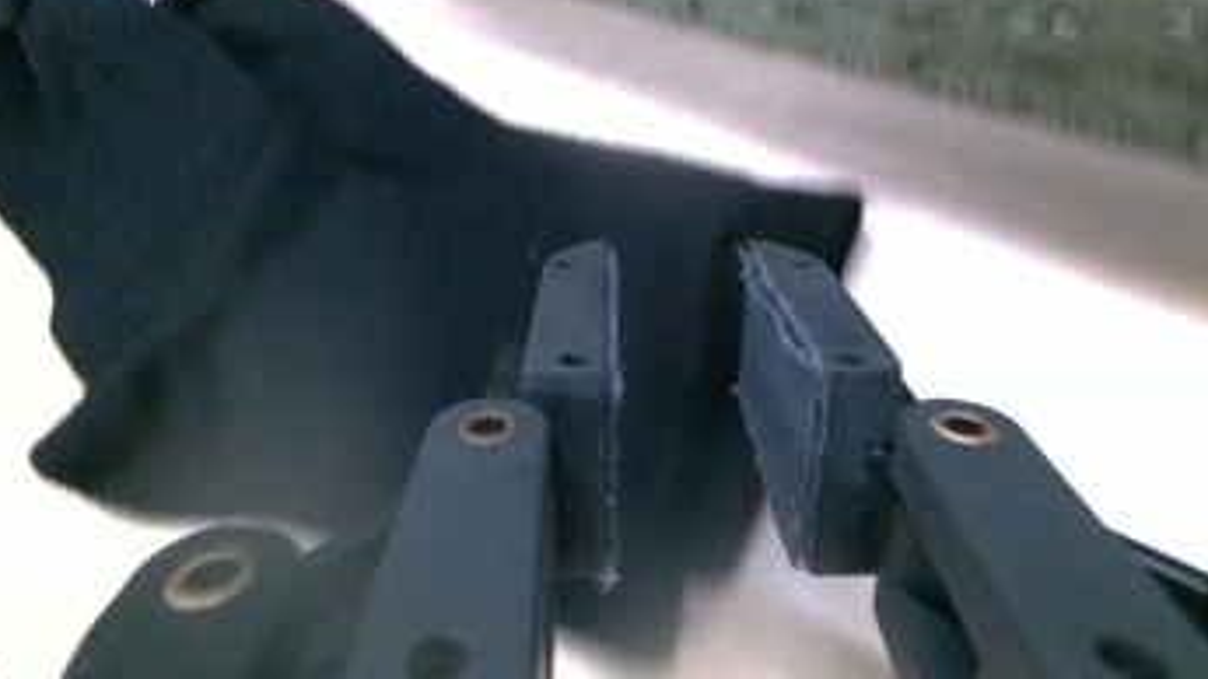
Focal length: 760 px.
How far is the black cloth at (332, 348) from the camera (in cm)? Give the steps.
Actual size ~ 11.0 cm
Opposite edges: (271, 511), (434, 82)
Size in the image = sqrt((434 - 271)**2 + (511 - 82)**2) = 459 px
Distance = focal length * actual size / size in the image = 760 * 11.0 / 459 = 18.2 cm
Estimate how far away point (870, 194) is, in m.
0.14
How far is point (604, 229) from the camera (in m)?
0.16
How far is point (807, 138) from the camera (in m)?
0.16
